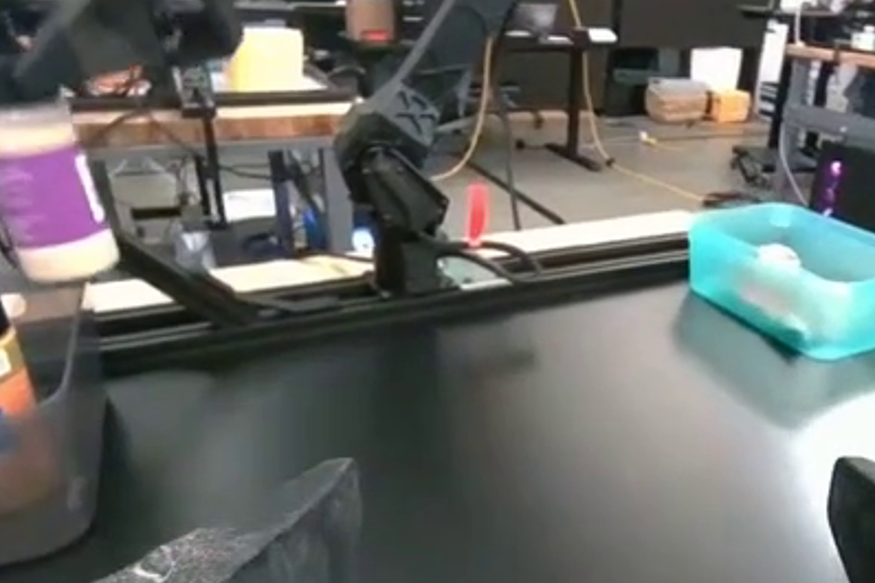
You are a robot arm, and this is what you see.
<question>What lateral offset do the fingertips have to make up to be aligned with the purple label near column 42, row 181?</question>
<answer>26.0 centimetres to the left to line up with the purple label near column 42, row 181.</answer>
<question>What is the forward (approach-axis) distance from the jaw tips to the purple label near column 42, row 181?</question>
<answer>Still 26.7 centimetres.</answer>
